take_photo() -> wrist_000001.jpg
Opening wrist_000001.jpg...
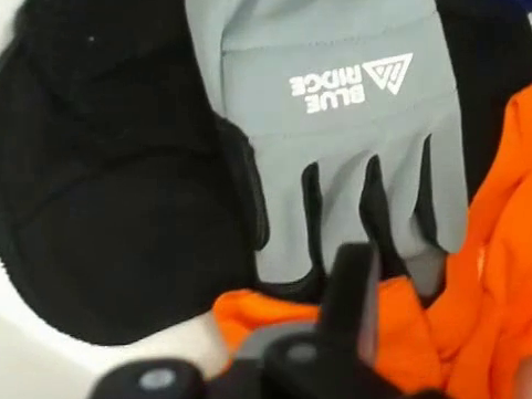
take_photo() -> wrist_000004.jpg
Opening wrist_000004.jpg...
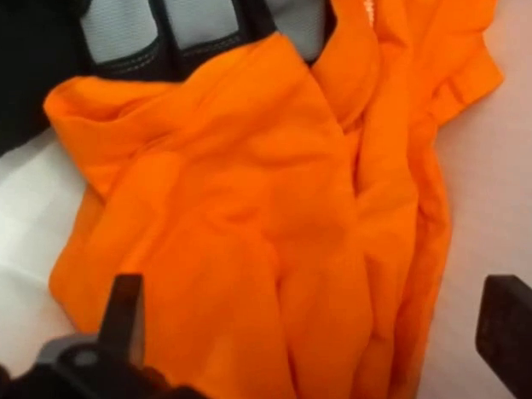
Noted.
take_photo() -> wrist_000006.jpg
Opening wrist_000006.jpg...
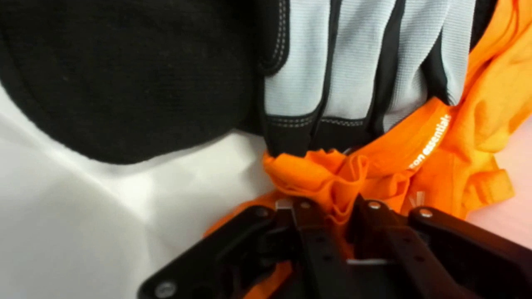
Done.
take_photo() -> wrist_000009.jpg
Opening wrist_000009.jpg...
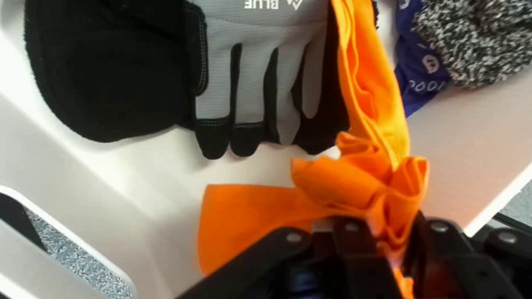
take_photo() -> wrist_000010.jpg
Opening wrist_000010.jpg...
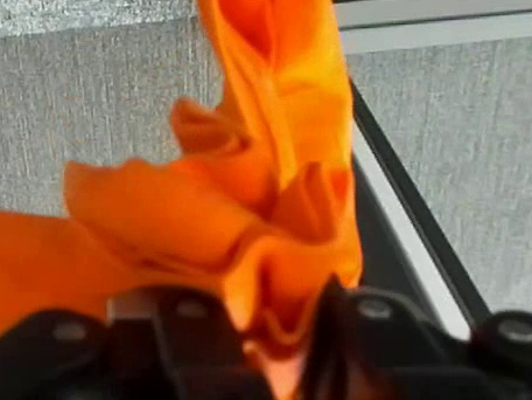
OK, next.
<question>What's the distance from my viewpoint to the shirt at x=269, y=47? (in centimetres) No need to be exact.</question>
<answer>16</answer>
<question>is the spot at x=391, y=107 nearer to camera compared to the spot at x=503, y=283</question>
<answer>Yes.</answer>
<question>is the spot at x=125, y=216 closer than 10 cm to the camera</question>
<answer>No.</answer>
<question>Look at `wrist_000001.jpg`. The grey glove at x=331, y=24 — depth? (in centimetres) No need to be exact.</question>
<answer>32</answer>
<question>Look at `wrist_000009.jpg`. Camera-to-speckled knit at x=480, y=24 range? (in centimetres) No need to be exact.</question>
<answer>28</answer>
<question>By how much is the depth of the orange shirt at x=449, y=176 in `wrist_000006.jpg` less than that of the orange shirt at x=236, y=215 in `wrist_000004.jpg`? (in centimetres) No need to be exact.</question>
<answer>7</answer>
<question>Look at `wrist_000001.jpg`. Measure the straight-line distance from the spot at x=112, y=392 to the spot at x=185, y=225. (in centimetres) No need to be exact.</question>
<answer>25</answer>
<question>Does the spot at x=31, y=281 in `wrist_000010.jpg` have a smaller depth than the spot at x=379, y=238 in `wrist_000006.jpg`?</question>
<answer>No.</answer>
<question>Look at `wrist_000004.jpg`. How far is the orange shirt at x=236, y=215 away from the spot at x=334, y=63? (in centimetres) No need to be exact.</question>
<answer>6</answer>
